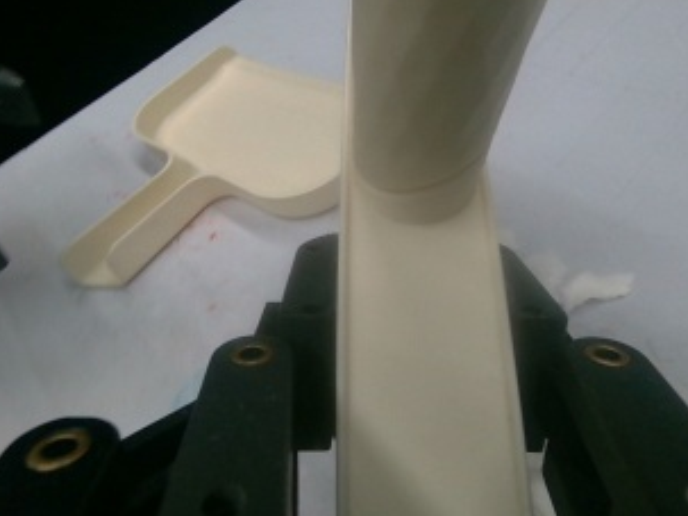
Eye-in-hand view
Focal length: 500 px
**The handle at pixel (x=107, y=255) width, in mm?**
29 millimetres

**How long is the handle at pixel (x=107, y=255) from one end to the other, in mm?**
84 millimetres

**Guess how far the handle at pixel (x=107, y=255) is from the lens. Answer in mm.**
238 millimetres

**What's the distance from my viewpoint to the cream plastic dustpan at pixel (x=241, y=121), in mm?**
314 millimetres

